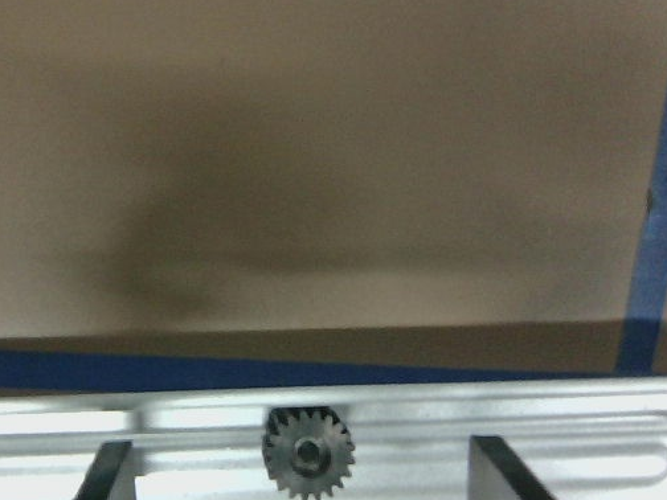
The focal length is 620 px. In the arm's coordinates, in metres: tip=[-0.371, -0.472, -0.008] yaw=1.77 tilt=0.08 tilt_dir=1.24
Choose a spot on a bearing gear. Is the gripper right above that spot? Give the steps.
Bearing gear: at (307, 446)
Going straight down, the gripper lands at: (298, 459)
Gap right in the image ≈ 0.000 m
Gap up in the image ≈ 0.010 m
Image right, in the arm's axes = (cos(yaw), sin(yaw)) = (cos(1.77), sin(1.77)) = (-0.198, 0.980)
Image up, in the arm's axes = (-sin(yaw), cos(yaw)) = (-0.980, -0.198)
Move = gap right × image right + gap up × image up = 0.000 × (-0.198, 0.980) + 0.010 × (-0.980, -0.198) = (-0.010, -0.002) m
New position = tip + move = (-0.371, -0.472) + (-0.010, -0.002) = (-0.381, -0.474) m
Distance to move = √((-0.010)² + (-0.002)²) = 0.010 m
Lined up (within 0.02 m)? 0.010 < 0.02, so yes
